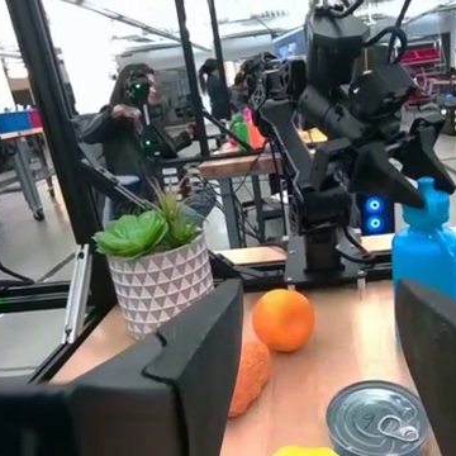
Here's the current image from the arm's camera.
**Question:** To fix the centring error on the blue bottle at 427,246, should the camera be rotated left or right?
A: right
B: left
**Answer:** A

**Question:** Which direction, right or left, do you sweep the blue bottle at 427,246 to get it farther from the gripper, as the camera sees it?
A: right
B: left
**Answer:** A

